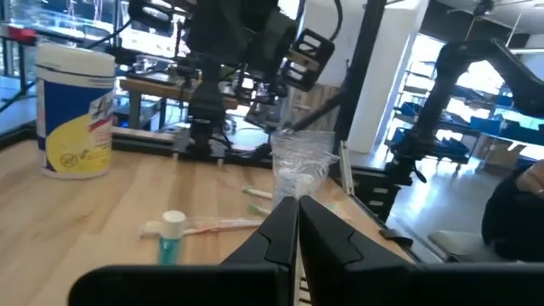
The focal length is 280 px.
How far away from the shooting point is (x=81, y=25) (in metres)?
3.869

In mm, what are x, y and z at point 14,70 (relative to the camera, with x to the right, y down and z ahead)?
(-3536, -1164, 3711)

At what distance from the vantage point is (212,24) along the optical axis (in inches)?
8.82

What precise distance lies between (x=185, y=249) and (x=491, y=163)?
5714mm

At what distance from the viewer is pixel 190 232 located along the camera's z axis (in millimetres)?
397

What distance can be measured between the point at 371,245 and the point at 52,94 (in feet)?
1.689

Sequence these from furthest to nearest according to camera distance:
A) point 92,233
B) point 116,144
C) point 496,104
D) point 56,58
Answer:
1. point 496,104
2. point 116,144
3. point 56,58
4. point 92,233

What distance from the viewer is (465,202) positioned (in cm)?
356.2

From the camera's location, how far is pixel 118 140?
648 mm

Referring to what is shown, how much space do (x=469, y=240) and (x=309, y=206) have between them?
0.844m

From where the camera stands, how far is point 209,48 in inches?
9.02

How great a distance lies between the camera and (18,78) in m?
3.742

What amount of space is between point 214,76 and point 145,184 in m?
0.282

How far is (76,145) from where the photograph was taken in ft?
1.474

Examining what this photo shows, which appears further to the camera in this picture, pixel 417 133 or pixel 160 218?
pixel 417 133

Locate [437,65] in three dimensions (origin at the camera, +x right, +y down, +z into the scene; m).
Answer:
(0.434, -0.238, 0.724)

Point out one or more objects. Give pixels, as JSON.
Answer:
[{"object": "clear wrapper", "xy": [299, 173]}]

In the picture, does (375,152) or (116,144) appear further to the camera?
(375,152)
